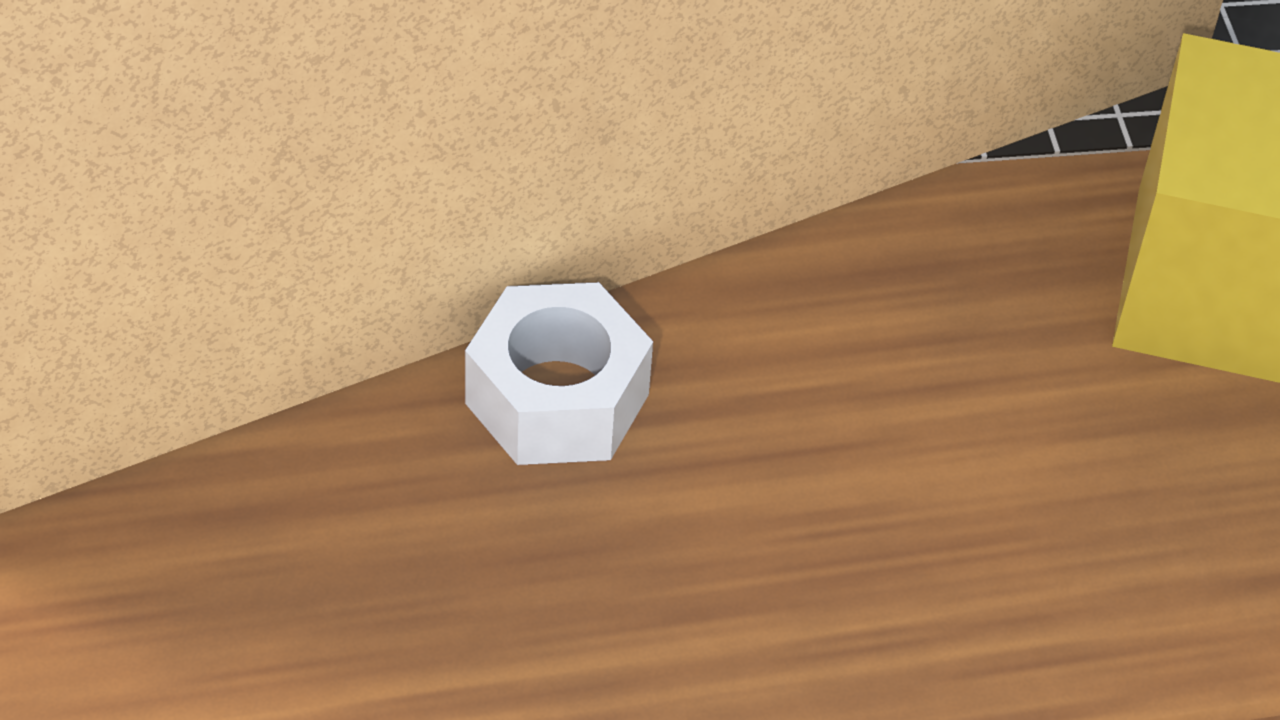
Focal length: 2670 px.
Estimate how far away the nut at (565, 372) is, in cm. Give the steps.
Actual size ≈ 3.6 cm
Edges: (465, 377), (650, 369)
Size in the image = √((650 - 465)² + (377 - 369)²) = 185 px
Distance from the camera = focal length · actual size / size in the image = 2670 · 3.6 / 185 = 52.0 cm
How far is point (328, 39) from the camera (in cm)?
46.1
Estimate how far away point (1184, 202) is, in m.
0.518
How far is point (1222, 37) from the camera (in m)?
0.613
